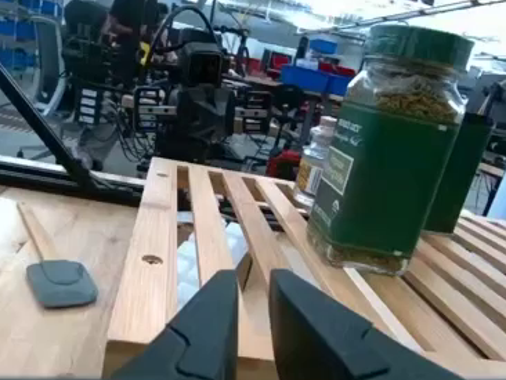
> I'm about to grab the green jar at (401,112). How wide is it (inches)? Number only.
1.9
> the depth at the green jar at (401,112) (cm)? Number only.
18.8
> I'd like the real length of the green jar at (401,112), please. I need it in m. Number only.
0.106
